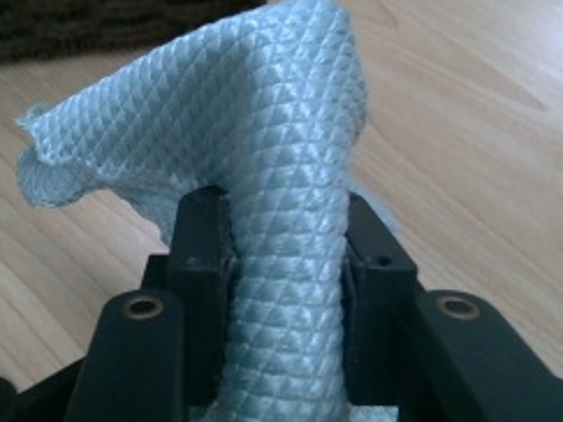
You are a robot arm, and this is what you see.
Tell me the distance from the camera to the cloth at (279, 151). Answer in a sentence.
That's 7.8 cm.
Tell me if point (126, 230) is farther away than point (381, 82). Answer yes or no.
No.
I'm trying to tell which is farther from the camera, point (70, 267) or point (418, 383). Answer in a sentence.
I think point (70, 267).
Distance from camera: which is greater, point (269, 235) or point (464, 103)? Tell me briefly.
point (464, 103)
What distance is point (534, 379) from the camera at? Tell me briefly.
Approximately 6.0 cm.
